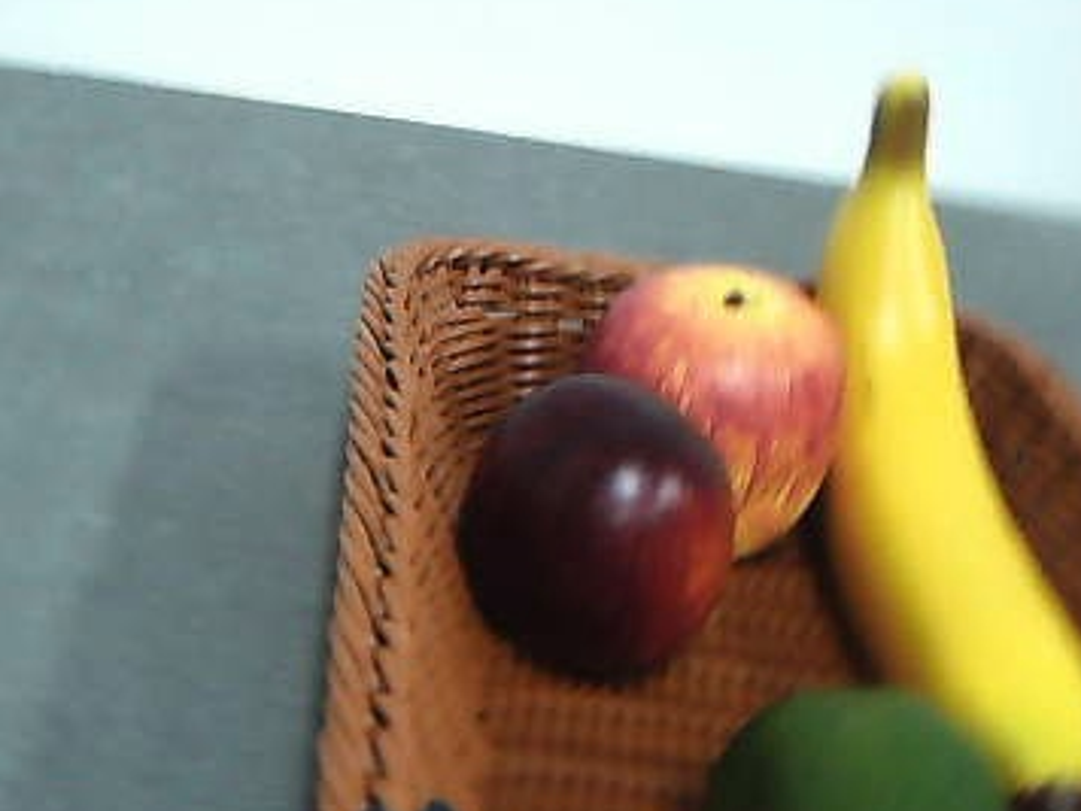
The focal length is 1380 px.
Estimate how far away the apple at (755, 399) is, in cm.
35.7
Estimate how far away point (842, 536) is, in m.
0.355
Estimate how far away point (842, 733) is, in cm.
24.5
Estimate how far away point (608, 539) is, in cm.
29.9
